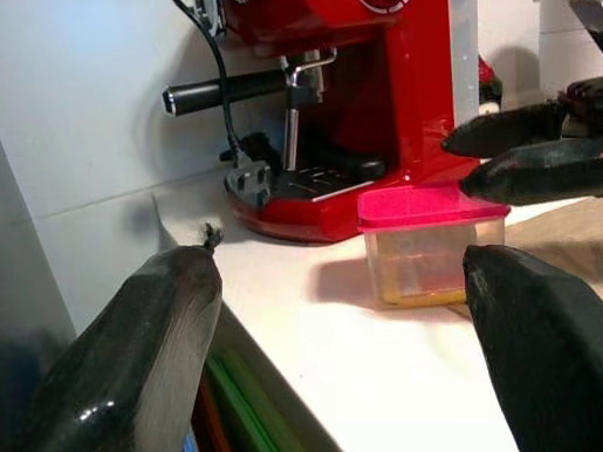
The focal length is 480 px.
The spot at (342, 217) or the spot at (293, 184): which one is nearer the camera? -> the spot at (342, 217)
I'm checking: the spot at (57, 35) further than 40 cm from the camera? Yes or no? -> yes
Compared with the spot at (194, 309), is the spot at (301, 350) closer to the camera? Yes or no? -> no
what is distance of the spot at (430, 292) to the camera -> 32.0 cm
If I'm looking through this camera, how far away is the spot at (424, 379)? -> 26.1 cm
